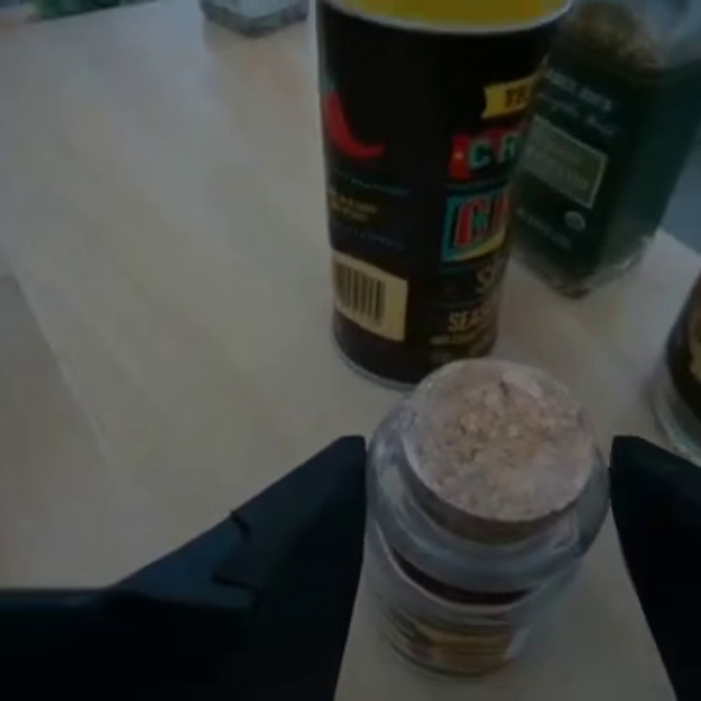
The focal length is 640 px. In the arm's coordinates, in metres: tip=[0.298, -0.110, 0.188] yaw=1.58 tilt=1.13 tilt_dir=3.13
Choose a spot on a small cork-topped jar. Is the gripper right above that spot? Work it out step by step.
Small cork-topped jar: pixel (483, 511)
Going straight down, the gripper lands at: (489, 459)
Offset right in the picture: about -0.004 m
Offset up in the picture: about -0.018 m
Picture right, in the arm's axes = (cos(yaw), sin(yaw)) = (cos(1.58), sin(1.58)) = (-0.009, 1.000)
Picture up, in the arm's axes = (-sin(yaw), cos(yaw)) = (-1.000, -0.009)
Move = offset right * picture right + offset up * picture up = -0.004 * (-0.009, 1.000) + (-0.018) * (-1.000, -0.009) = (0.018, -0.004) m
New position = tip + move = (0.298, -0.110) + (0.018, -0.004) = (0.316, -0.114) m
Distance to move = sqrt(0.018^2 + (-0.004)^2) = 0.018 m
Lined up (within 0.02 m)? 0.018 < 0.02, so yes
